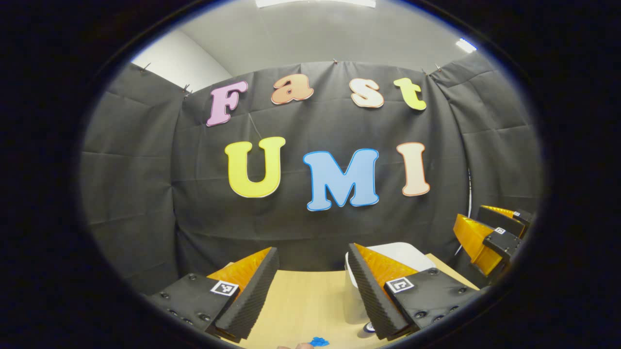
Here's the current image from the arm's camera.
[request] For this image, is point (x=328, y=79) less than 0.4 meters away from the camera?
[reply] No.
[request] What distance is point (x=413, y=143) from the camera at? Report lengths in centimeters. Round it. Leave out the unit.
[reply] 75
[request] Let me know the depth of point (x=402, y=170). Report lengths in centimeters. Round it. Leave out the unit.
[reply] 76
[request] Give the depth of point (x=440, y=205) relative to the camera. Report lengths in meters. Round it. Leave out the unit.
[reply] 0.67
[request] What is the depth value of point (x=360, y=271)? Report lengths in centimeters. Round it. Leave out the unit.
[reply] 9
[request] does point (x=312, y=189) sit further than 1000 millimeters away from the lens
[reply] No.
